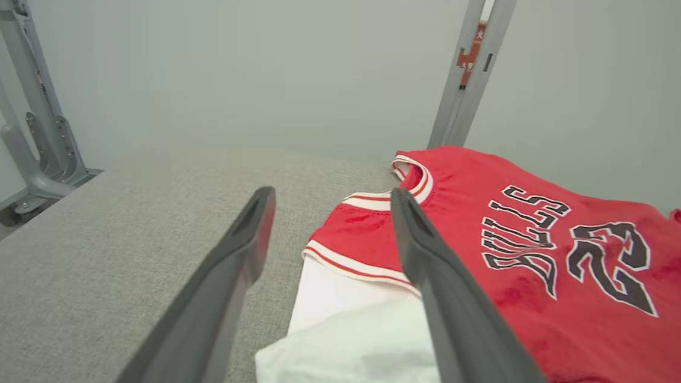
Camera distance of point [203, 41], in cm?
61.1
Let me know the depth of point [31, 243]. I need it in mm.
239
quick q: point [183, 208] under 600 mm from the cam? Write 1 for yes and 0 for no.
1
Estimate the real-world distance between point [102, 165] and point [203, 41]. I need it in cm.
51.2
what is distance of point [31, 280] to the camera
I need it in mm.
206
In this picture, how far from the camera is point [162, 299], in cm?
20.4
